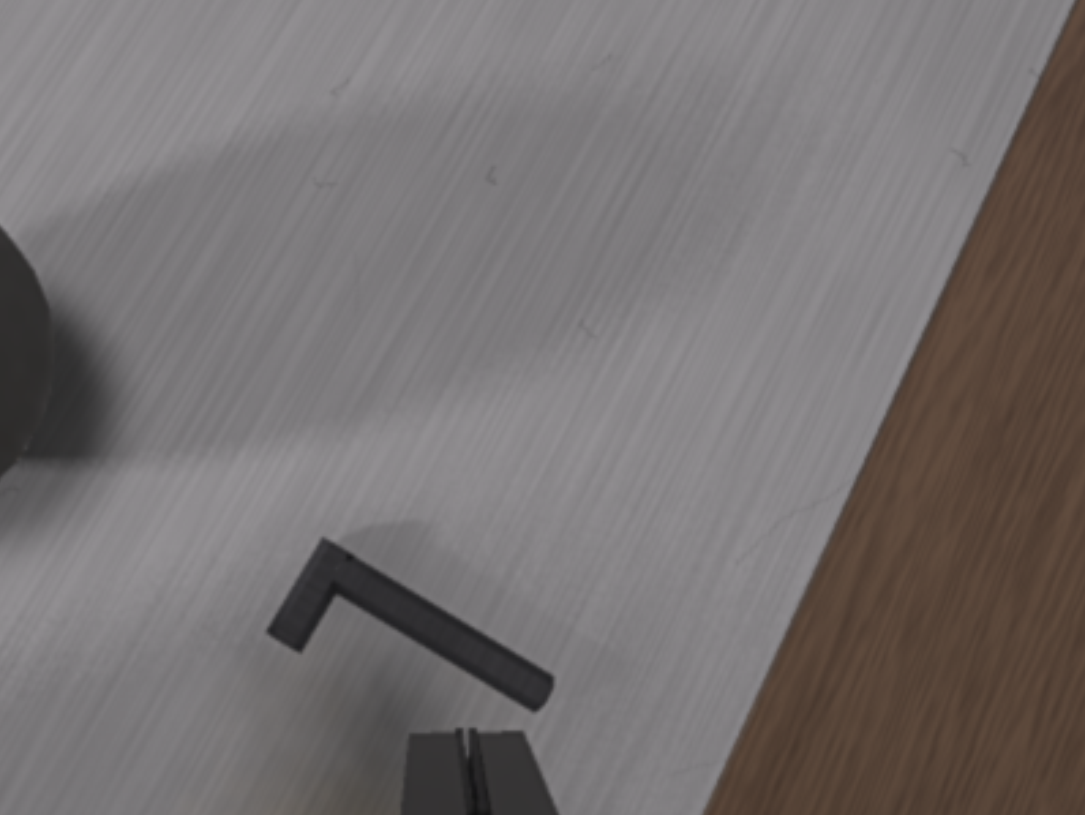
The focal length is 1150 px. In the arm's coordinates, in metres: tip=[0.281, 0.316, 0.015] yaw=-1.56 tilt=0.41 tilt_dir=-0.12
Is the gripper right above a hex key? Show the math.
Hex key: pixel (404, 617)
Spot straight below the gripper: (425, 716)
Error right in the picture ≈ -0.005 m
Error up in the picture ≈ 0.020 m
Picture right, in the arm's axes = (cos(yaw), sin(yaw)) = (cos(-1.56), sin(-1.56)) = (0.011, -1.000)
Picture up, in the arm's axes = (-sin(yaw), cos(yaw)) = (1.000, 0.011)
Move = error right · picture right + error up · picture up = -0.005 · (0.011, -1.000) + 0.020 · (1.000, 0.011) = (0.020, 0.005) m
New position = tip + move = (0.281, 0.316) + (0.020, 0.005) = (0.301, 0.321) m
Length of the move = √(0.020² + 0.005²) = 0.021 m
Lined up (within 0.02 m)? 0.021 ≥ 0.02, so no
